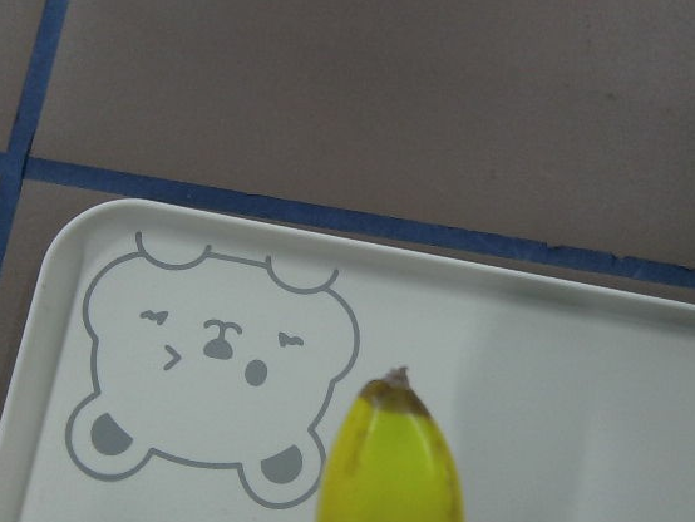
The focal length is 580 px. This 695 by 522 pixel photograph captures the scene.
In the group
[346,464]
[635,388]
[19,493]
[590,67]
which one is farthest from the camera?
[590,67]

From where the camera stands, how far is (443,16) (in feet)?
0.905

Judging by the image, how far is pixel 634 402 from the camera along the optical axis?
250mm

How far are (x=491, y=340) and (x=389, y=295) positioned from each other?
0.047 metres

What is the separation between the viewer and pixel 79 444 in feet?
0.743

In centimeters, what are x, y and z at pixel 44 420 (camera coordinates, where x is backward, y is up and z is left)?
(-22.6, -6.3, 11.9)

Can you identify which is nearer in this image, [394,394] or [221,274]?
[394,394]

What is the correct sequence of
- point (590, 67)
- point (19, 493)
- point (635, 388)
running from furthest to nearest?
1. point (590, 67)
2. point (635, 388)
3. point (19, 493)

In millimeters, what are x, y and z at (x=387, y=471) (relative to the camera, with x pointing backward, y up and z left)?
(-129, -46, -9)

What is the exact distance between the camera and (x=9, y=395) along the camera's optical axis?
217 mm

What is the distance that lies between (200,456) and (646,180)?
0.231 m

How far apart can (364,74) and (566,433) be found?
7.06 inches

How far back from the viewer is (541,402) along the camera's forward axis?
24.6cm

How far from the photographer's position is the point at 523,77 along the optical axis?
0.274m

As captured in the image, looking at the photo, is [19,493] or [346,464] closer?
[346,464]

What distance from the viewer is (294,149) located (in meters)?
0.257

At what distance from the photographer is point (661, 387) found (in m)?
0.252

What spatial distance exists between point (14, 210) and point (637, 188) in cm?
27.4

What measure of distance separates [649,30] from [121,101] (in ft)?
0.823

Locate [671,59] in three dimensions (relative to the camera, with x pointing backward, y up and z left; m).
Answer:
(-0.283, 0.097, -0.156)

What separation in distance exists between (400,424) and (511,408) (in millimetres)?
130

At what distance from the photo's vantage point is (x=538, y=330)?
0.252 m
